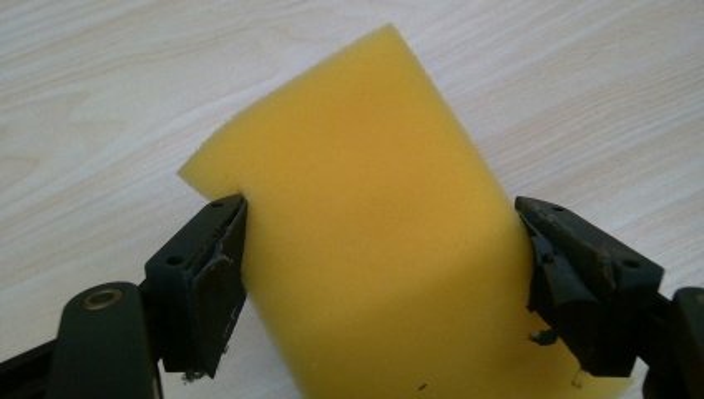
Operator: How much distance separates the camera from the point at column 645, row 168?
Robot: roughly 15.8 cm
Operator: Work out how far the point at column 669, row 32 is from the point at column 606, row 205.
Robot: roughly 8.9 cm
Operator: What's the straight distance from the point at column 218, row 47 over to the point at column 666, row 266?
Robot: roughly 22.1 cm
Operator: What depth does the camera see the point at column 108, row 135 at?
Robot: roughly 16.5 cm
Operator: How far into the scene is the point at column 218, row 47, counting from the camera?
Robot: roughly 17.0 cm
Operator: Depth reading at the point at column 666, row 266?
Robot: roughly 15.1 cm
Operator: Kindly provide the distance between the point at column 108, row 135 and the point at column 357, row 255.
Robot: roughly 14.2 cm
